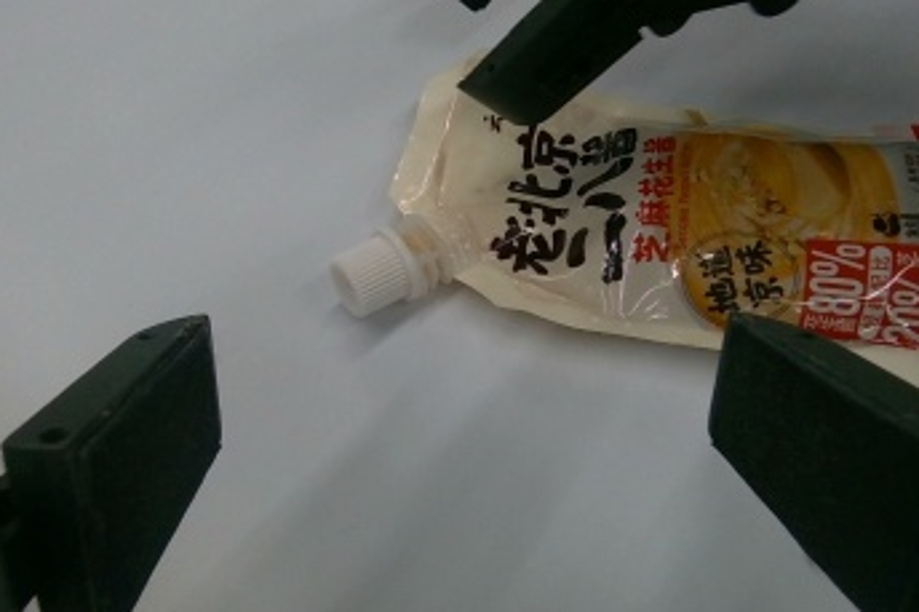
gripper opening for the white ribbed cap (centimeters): 2.1
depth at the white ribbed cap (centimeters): 14.6
